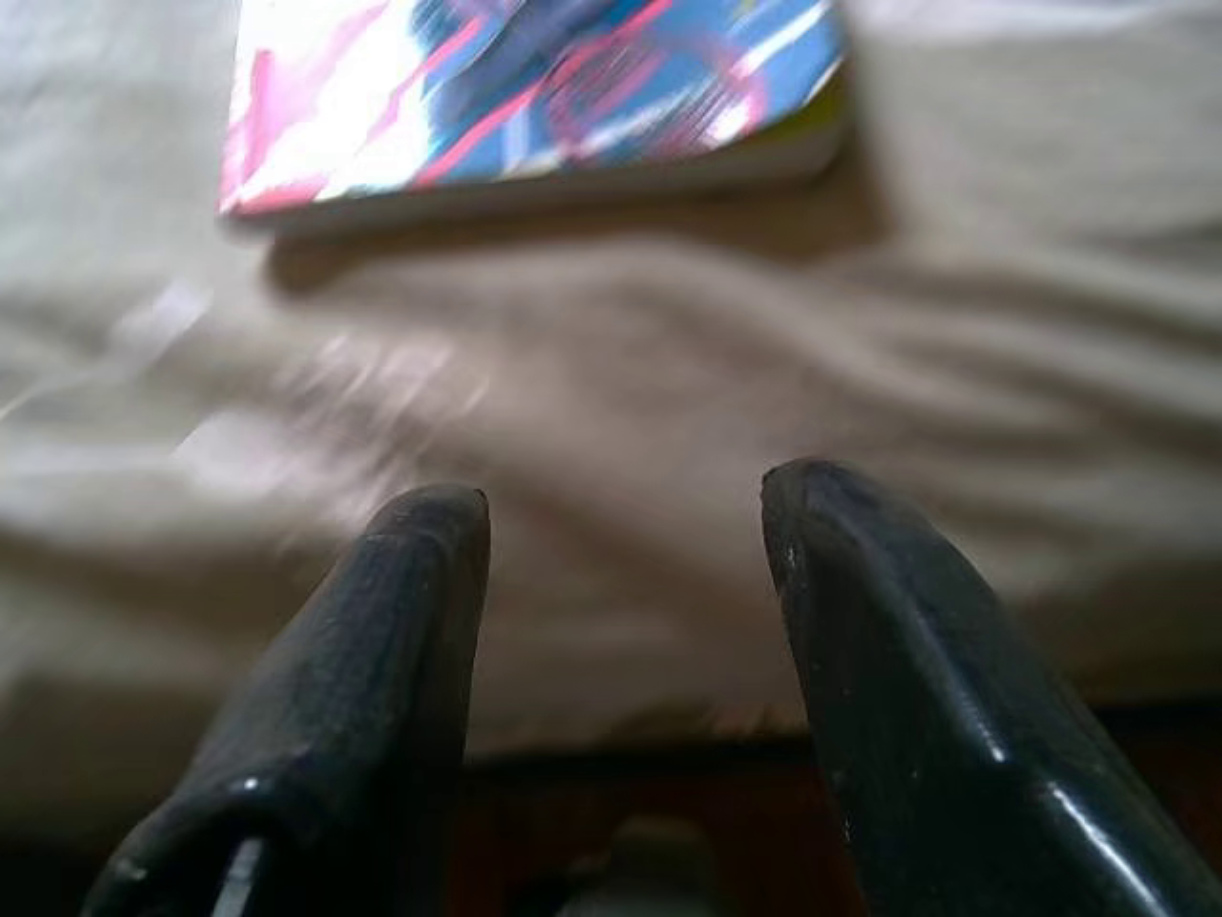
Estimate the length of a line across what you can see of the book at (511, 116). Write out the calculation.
Real span: about 13.6 cm
Endpoints: (231, 116), (839, 116)
Span in pixels = 839 - 231 = 608 px
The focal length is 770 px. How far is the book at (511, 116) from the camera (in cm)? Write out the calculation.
Distance from the camera = focal length * real span / span in pixels = 770 * 13.6 / 608 = 17.2 cm
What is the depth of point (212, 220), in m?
0.17
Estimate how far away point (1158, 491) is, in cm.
14.9
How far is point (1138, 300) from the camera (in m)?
0.15
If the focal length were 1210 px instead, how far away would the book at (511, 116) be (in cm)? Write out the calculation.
Distance from the camera = focal length * real span / span in pixels = 1210 * 13.6 / 608 = 27.1 cm
